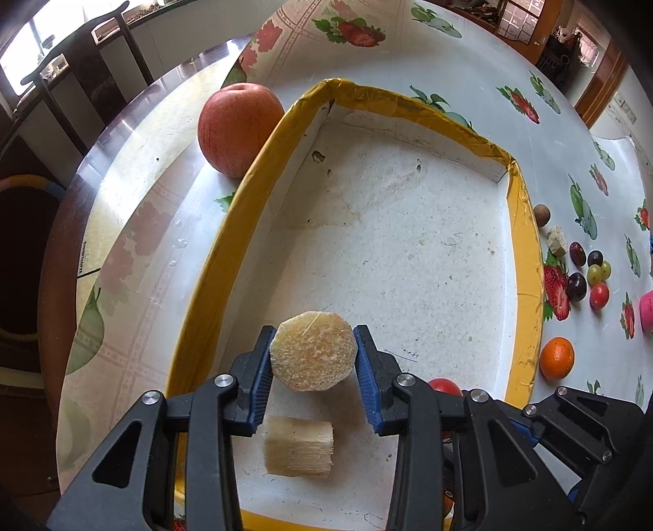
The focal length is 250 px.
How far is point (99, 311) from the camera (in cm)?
10.7
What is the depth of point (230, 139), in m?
0.14
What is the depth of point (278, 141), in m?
0.14
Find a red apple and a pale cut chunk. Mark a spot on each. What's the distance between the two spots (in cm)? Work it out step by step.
Red apple: at (236, 120), depth ≈ 13.5 cm
Pale cut chunk: at (314, 349), depth ≈ 9.4 cm
Gap across the image ≈ 13.4 cm
Depth gap = 13.5 − 9.4 = 4.1 cm
Total distance = √(gap across the image² + depth gap²) = √(13.4² + 4.1²) = 14.0 cm
